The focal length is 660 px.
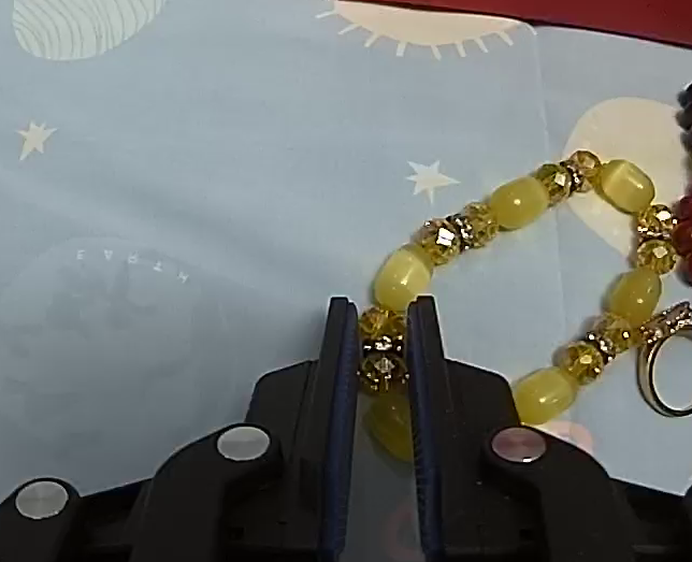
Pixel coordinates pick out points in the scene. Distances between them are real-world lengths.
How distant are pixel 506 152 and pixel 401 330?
0.167 ft

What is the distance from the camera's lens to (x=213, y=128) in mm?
146

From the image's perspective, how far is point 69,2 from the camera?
15.8 cm

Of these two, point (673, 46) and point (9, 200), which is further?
point (673, 46)

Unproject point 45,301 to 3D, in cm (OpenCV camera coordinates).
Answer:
(-6.2, 0.6, 12.9)

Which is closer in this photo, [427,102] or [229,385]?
[229,385]

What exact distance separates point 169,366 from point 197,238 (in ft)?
0.092

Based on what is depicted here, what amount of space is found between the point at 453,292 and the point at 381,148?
3.7 cm

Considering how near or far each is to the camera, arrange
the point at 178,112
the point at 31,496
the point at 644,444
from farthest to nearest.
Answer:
the point at 178,112
the point at 644,444
the point at 31,496

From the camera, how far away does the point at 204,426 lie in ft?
0.402

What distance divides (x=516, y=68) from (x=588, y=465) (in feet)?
0.371

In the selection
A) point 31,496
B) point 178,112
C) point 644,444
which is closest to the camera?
point 31,496

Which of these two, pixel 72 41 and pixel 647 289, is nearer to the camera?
pixel 647 289

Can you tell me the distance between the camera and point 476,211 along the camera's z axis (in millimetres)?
139

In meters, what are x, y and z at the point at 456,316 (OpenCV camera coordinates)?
(0.022, 0.007, 0.133)

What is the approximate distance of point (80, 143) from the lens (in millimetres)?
143

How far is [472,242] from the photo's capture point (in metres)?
0.138

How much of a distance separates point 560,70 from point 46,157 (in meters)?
0.130

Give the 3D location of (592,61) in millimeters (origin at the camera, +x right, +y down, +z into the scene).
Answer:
(66, -56, 160)

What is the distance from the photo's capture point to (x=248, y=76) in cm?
15.2

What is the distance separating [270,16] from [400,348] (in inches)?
3.61

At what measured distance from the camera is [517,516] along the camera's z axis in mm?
74

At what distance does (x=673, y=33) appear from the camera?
159 millimetres
